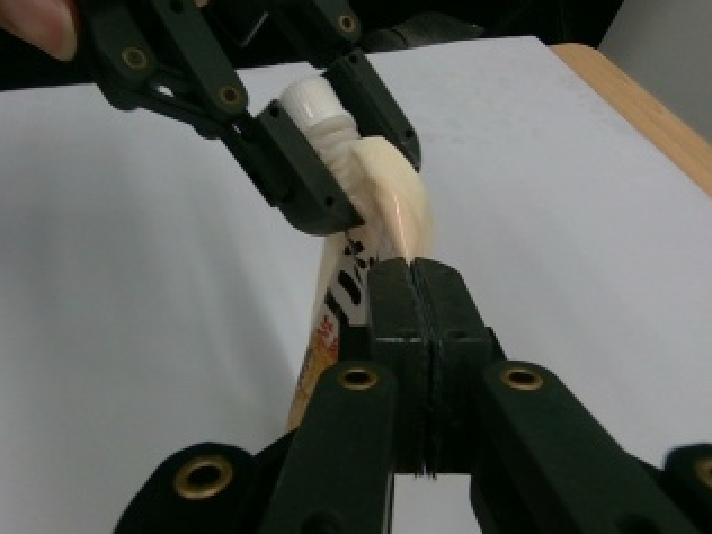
Please report the distance between the lens and pixel (70, 404). Report lengths in cm.
23cm from the camera.
How far off is pixel (690, 303) from whoever took this picture? Report lengths in cm.
Maybe 30cm.
the depth at pixel (339, 138)? Report lengths in cm.
13cm from the camera.
From the camera, how far is pixel (104, 129)? Report lengths in cm.
Its depth is about 35cm.
Camera distance of pixel (699, 55)? Report lengths in cm.
It's 125cm away.
What depth would a depth sensor at the camera report for pixel (61, 109)? Report lengths in cm.
Somewhere near 36cm.
